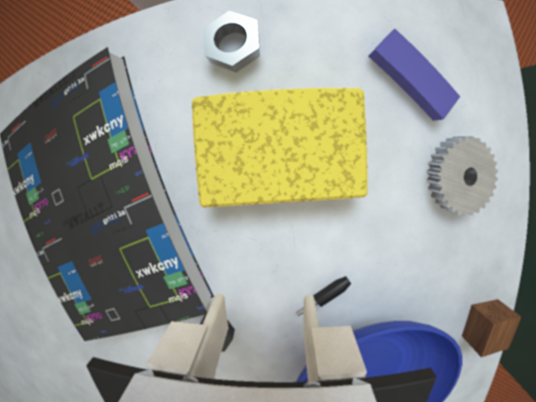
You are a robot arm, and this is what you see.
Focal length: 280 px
The block seen at (490, 327): how far in front of the fingers, along the direction the hand points?
(A) 7.7 centimeters (B) 3.5 centimeters

B

how far left-right is the sponge seen at (280, 146) relative to the hand

0.8 centimeters to the right

Give the vertical distance between the gripper's pointing direction and the sponge seen at (280, 146) in the hand-mounted camera view.
(A) 7.7 centimeters down (B) 7.7 centimeters up

B

Would the gripper still be short of the plug seen at (329, 293) after advancing 10 centimeters in the direction it points?
(A) No (B) Yes

A

up or down, gripper frame, gripper line to the book seen at (101, 205), how far
(A) 4.6 centimeters down (B) 4.6 centimeters up

B

Report the nut seen at (228, 28)'s offset above or below the gripper's aim line in the tool frame.
(A) 15.4 centimeters up (B) 15.4 centimeters down

A

